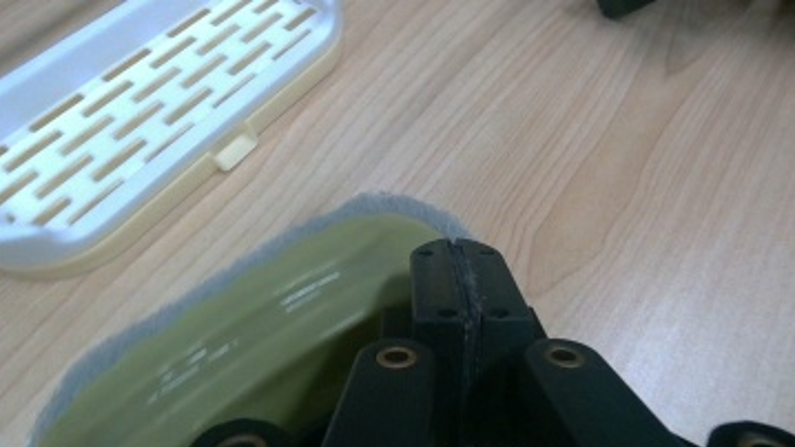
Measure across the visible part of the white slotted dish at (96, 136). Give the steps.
Real size ≈ 7.3 cm
Edge pixels: (84, 30), (185, 194)
Size in the image = √((185 − 84)² + (194 − 30)²) = 193 px
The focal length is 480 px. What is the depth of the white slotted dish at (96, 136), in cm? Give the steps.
Depth = focal length × real size ÷ size in the image = 480 × 7.3 ÷ 193 = 18.2 cm
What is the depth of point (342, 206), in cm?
17.6
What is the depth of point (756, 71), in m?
0.209
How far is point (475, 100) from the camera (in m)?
0.199
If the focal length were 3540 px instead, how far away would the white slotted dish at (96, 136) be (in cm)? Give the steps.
Depth = focal length × real size ÷ size in the image = 3540 × 7.3 ÷ 193 = 133.9 cm
